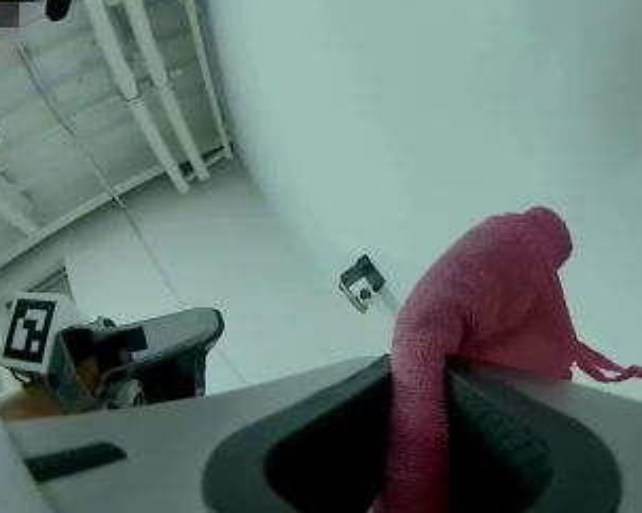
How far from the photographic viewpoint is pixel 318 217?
1.304 meters

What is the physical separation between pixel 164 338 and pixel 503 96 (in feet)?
1.352

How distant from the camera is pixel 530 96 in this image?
26.0 centimetres

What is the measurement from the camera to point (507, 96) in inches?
11.30

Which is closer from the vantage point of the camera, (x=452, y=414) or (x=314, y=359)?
(x=452, y=414)

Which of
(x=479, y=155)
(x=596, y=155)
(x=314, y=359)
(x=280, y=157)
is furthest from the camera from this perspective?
(x=314, y=359)

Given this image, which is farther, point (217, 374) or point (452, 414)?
point (217, 374)

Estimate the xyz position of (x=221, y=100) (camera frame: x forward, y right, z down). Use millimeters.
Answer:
(1997, -697, -983)

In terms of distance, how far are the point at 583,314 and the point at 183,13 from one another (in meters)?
2.299

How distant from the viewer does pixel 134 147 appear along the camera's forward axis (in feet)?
7.355

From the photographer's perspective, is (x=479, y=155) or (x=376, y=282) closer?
(x=479, y=155)

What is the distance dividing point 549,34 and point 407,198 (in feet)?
1.392

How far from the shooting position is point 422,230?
24.87 inches

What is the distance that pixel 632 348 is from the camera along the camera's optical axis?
0.299m

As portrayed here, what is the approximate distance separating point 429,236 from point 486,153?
0.274 meters

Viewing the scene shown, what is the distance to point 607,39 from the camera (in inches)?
6.17

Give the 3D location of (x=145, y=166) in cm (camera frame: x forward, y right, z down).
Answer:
(238.3, -136.8, -62.9)

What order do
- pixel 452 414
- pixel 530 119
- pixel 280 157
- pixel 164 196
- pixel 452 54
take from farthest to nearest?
pixel 164 196 → pixel 280 157 → pixel 452 54 → pixel 530 119 → pixel 452 414

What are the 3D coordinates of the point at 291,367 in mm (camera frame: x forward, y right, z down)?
(2051, -198, 689)

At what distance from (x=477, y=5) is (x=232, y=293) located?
2187mm

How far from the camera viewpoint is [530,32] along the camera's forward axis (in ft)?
0.714

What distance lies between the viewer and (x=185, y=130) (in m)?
1.970

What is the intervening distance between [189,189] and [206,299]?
86.2 cm
